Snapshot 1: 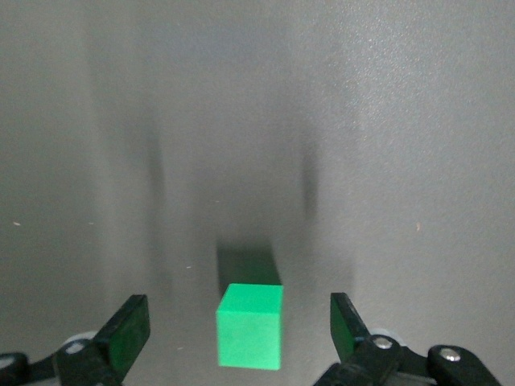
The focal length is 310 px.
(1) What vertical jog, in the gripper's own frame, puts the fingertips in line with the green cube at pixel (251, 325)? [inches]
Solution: Down 0.4 inches.
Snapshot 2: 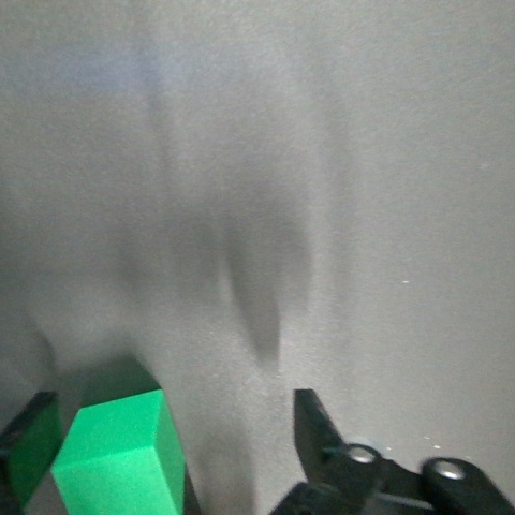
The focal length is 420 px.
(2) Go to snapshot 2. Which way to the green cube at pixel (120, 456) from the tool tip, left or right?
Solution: Left.
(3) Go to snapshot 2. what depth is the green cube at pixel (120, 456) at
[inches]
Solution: 5.0 inches.
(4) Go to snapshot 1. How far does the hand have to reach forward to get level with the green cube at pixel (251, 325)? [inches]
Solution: 0.3 inches.
